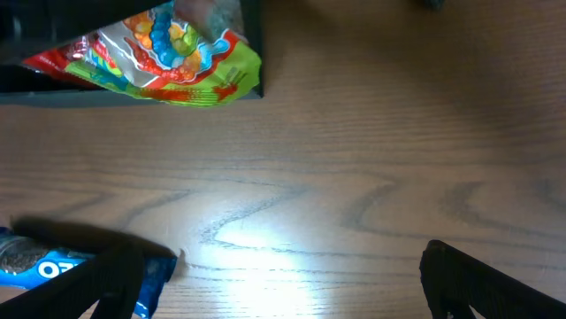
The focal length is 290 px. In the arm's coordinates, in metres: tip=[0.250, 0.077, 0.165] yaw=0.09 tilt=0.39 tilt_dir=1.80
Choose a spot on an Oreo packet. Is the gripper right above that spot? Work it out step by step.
Oreo packet: at (34, 261)
Spot straight below the gripper: (291, 186)
Offset right in the image: about -0.230 m
Offset up in the image: about -0.066 m
Image right, in the arm's axes = (cos(yaw), sin(yaw)) = (cos(0.09), sin(0.09)) = (0.996, 0.090)
Image up, in the arm's axes = (-sin(yaw), cos(yaw)) = (-0.090, 0.996)
Move = offset right * image right + offset up * image up = -0.230 * (0.996, 0.090) + (-0.066) * (-0.090, 0.996) = (-0.223, -0.086) m
Target = tip + move = (0.250, 0.077) + (-0.223, -0.086) = (0.027, -0.009) m
Distance to move = sqrt((-0.223)^2 + (-0.086)^2) = 0.239 m
Lined up (within 0.02 m)? 0.239 >= 0.02, so no
